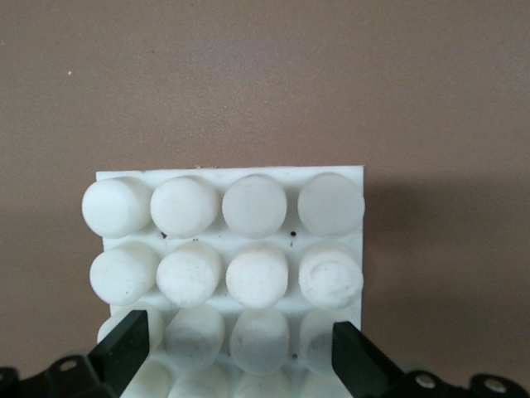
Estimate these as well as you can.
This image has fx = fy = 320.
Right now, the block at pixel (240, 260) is four centimetres from the gripper tips.
